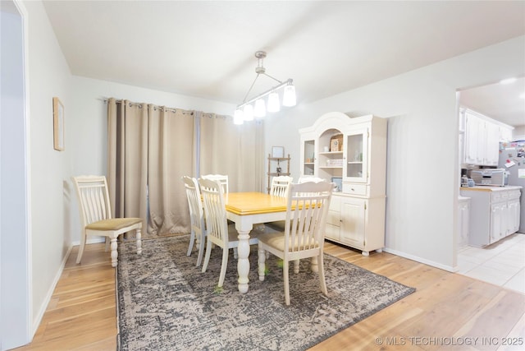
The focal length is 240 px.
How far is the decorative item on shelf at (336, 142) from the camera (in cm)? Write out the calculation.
Opposite edges: (336, 134), (336, 151)
True span ≈ 26.3 cm
Apparent span = 151 − 134 = 17 px
Distance = focal length × true span / apparent span = 240 × 26.3 / 17 = 371.3 cm
